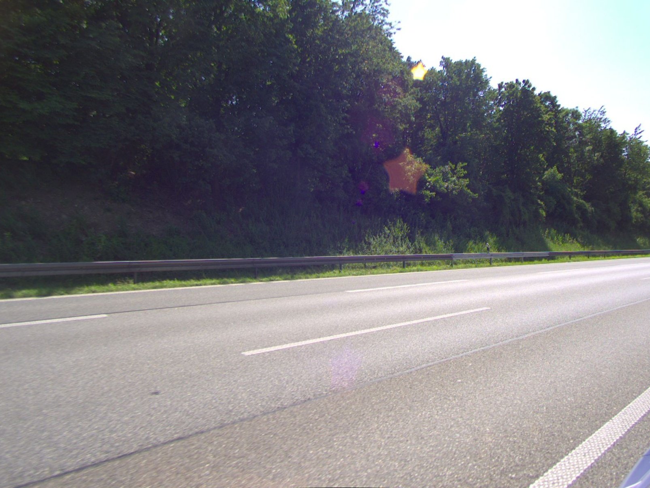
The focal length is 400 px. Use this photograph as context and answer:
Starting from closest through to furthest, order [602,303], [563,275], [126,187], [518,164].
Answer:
[602,303]
[563,275]
[126,187]
[518,164]

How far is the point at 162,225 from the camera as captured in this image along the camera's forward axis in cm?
1807

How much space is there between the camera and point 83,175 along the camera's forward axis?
1829 cm

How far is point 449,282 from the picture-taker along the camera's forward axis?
13.7 metres

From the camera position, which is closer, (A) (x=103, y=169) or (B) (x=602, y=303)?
(B) (x=602, y=303)

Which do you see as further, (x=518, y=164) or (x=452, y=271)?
(x=518, y=164)

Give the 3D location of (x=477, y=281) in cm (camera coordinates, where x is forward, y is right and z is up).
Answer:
(1416, 546, -128)

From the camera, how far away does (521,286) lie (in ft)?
41.4

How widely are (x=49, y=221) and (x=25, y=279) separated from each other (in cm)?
358

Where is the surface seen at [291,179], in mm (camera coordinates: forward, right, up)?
(24625, -2049, 3773)

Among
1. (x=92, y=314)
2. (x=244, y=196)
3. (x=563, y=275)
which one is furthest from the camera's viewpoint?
(x=244, y=196)

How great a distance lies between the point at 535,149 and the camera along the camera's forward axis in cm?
3998

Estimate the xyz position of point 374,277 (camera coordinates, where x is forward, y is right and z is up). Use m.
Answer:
(15.35, 1.90, -1.22)

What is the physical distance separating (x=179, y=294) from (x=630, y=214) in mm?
68194

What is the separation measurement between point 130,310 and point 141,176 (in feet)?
47.7

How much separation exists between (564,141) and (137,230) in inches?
2233

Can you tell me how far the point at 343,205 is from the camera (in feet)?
88.8

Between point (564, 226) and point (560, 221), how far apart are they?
159 cm

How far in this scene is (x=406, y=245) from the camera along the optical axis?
24508mm

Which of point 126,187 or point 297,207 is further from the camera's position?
point 297,207

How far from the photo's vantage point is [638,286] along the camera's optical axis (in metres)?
12.6

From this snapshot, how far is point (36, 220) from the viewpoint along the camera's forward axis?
48.9 feet

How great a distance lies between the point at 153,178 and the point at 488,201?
2759 cm
